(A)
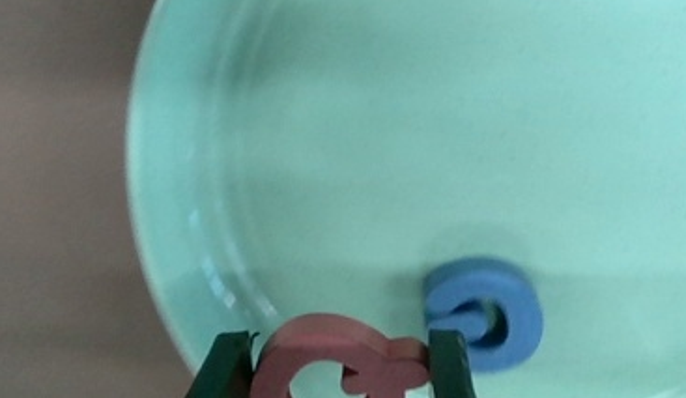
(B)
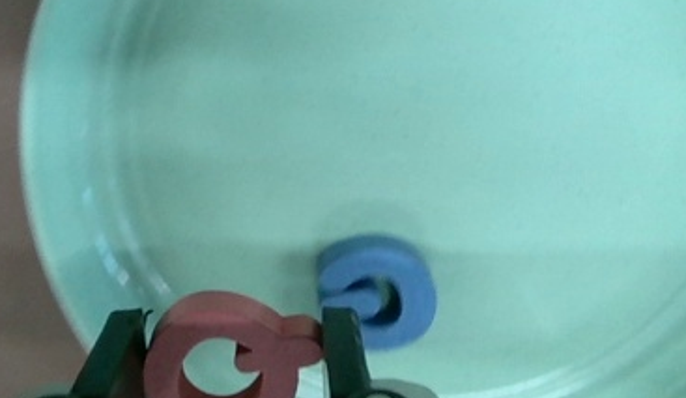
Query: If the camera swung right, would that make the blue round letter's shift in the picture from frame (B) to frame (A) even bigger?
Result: no
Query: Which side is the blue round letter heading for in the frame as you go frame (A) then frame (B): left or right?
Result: left
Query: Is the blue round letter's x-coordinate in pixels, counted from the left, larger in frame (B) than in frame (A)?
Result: no
